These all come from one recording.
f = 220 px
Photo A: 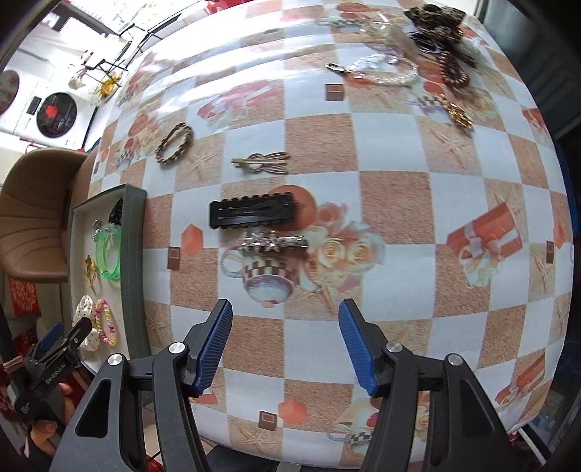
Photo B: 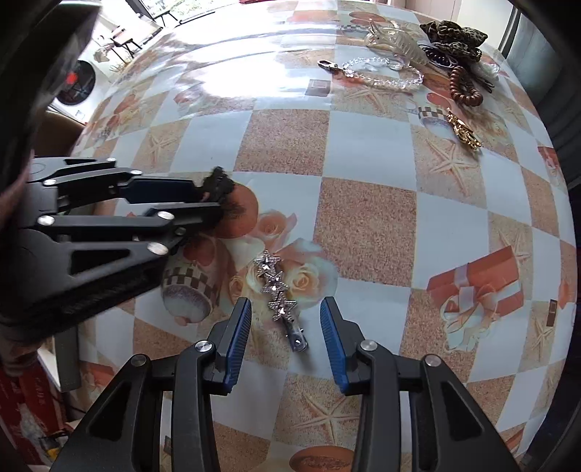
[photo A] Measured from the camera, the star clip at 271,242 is 19.0 cm away.
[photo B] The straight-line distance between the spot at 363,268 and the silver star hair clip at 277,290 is 5.5 cm.
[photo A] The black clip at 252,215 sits 19.8 cm from the camera.
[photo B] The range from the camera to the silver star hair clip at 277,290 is 13.7 cm.
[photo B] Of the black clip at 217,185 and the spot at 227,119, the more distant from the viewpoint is the spot at 227,119.
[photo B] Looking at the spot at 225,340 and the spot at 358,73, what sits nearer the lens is the spot at 225,340.
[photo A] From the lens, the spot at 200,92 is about 23.5 cm away.
